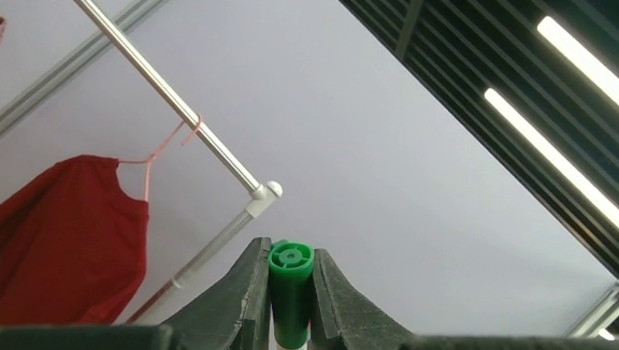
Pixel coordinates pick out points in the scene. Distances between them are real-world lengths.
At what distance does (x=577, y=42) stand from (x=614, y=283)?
157.2cm

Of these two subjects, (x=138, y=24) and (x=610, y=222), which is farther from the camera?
(x=610, y=222)

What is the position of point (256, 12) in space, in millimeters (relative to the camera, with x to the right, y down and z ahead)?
(-109, -328, 949)

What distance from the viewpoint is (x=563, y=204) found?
3129 mm

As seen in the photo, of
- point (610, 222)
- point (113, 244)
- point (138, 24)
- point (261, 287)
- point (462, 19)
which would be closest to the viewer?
point (261, 287)

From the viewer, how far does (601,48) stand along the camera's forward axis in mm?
2006

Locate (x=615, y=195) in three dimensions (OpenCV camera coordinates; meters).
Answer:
(1.716, 0.120, 2.648)

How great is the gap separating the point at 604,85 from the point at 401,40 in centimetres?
137.9

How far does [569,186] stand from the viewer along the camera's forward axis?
2920 mm

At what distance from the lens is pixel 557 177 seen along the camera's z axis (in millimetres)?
2968

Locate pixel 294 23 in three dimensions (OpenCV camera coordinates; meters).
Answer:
(-0.031, -0.303, 0.943)

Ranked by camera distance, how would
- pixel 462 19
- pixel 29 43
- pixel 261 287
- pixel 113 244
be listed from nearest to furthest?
pixel 261 287, pixel 113 244, pixel 29 43, pixel 462 19

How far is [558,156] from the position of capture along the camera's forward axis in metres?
2.779

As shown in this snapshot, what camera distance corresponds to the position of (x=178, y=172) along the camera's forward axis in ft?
2.870

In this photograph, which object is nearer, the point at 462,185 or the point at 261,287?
the point at 261,287

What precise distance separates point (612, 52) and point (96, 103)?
6.634 feet

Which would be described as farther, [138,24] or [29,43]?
[138,24]

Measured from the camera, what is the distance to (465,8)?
250.0 cm

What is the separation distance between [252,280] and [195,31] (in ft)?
3.013

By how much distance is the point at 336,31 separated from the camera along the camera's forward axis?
3.083 ft

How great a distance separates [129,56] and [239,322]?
2.025 feet

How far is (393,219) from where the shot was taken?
857mm

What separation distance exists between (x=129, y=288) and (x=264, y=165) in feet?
1.403
